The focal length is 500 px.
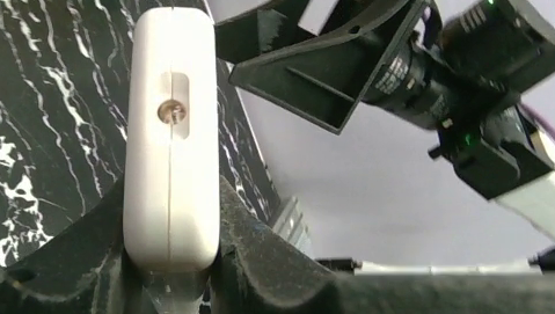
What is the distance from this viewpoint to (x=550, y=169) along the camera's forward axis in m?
0.440

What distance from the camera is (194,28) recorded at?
0.104 meters

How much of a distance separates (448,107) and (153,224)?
1.174 feet

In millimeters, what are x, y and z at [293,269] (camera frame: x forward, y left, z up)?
(80, -2, -17)

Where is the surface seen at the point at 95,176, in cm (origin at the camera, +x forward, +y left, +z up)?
(46.1, 17.3, -2.0)

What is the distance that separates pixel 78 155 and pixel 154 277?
0.384 metres

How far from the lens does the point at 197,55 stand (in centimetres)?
10.2

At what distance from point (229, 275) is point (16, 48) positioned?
393 millimetres

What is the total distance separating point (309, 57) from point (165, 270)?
0.241 meters

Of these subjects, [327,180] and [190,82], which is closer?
[190,82]

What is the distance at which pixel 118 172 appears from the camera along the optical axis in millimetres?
496

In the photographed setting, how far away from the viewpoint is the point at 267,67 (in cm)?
31.0

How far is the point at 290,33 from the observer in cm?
40.7

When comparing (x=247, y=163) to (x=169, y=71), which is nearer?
(x=169, y=71)

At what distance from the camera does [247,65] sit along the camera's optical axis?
11.95 inches

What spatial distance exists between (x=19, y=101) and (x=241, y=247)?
0.365 m

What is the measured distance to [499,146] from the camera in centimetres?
41.6

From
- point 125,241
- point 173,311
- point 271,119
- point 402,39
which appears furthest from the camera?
point 271,119

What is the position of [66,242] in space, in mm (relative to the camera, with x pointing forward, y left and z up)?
(90, 39, -16)

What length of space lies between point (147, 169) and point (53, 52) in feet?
1.334

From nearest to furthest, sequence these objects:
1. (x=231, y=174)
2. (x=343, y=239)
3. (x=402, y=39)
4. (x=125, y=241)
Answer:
(x=125, y=241) → (x=402, y=39) → (x=231, y=174) → (x=343, y=239)

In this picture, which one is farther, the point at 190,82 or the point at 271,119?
the point at 271,119

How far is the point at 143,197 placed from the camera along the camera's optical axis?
0.299 feet
